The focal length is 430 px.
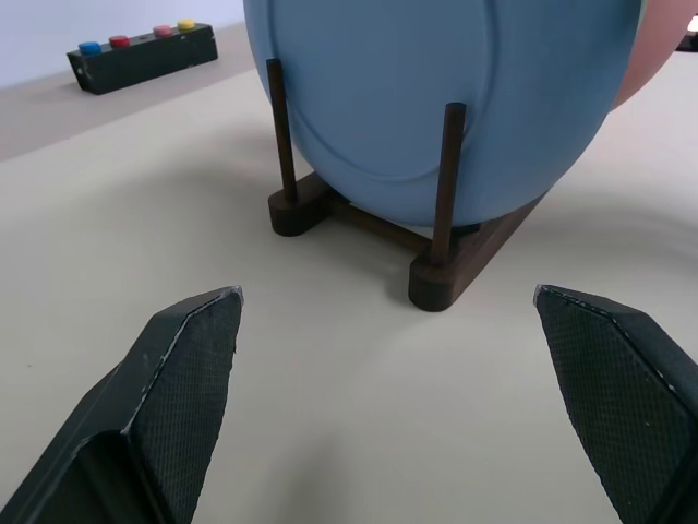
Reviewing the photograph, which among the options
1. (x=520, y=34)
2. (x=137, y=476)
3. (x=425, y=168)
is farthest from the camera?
(x=425, y=168)

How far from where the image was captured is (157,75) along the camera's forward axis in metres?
0.542

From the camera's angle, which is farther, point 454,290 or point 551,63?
point 454,290

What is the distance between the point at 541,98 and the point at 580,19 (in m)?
0.027

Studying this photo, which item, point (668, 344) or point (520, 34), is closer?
point (668, 344)

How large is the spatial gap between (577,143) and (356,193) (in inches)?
4.58

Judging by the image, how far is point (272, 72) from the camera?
224 mm

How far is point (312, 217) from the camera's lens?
10.61 inches

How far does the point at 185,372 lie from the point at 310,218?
20.3 centimetres

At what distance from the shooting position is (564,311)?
0.090 m

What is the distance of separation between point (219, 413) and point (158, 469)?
0.025 meters

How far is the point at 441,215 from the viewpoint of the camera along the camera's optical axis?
20.0cm

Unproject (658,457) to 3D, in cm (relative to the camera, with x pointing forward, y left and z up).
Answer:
(6.2, -4.5, -2.9)

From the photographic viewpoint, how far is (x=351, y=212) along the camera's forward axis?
26.4 centimetres

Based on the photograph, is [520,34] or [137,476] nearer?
[137,476]

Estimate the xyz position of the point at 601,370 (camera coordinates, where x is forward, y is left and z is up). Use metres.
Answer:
(0.076, -0.045, -0.019)

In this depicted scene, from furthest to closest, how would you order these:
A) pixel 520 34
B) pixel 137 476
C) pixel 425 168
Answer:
pixel 425 168 → pixel 520 34 → pixel 137 476

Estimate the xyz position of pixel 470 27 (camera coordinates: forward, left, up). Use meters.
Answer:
(0.154, -0.044, 0.085)

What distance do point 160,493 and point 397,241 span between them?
0.659 ft

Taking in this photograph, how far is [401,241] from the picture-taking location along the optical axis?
245mm

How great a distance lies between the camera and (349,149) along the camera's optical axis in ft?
0.753

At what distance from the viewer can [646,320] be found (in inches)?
2.89

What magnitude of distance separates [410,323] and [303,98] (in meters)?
0.131
